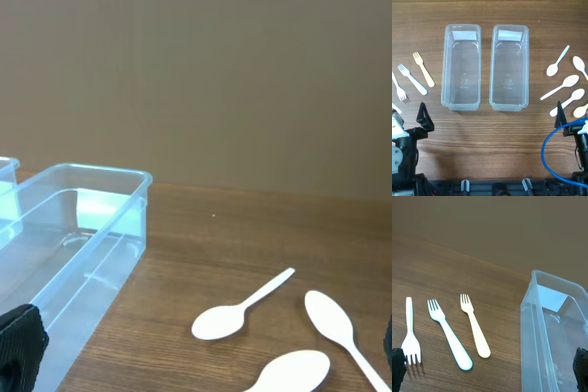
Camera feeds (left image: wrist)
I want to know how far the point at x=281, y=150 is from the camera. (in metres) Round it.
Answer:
Its depth is about 0.59 m.
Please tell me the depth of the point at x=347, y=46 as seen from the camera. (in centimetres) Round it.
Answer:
Around 51 cm.
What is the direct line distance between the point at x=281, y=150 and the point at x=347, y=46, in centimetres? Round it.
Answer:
I'd say 19 cm.
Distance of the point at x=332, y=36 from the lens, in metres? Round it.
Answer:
I'd estimate 0.50 m.
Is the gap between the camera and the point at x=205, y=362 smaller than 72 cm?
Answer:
Yes.
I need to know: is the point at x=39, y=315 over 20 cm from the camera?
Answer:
No.
